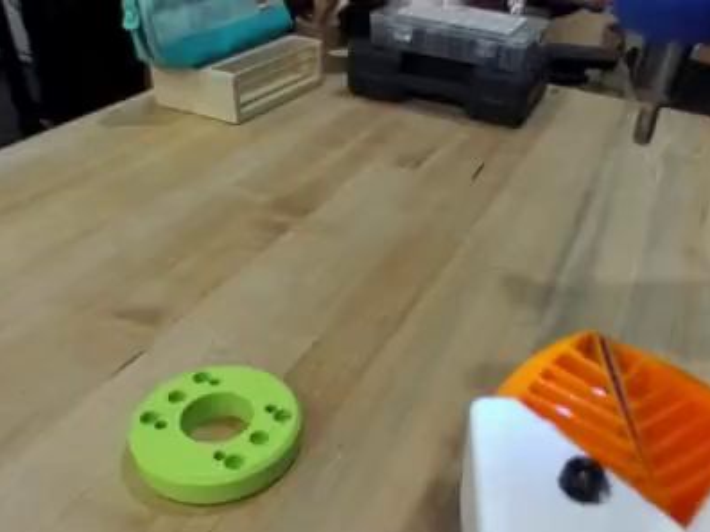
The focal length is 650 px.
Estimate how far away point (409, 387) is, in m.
0.41
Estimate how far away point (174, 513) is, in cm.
32.7
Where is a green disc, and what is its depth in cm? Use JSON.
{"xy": [199, 471], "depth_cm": 32.4}
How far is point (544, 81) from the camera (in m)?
0.86
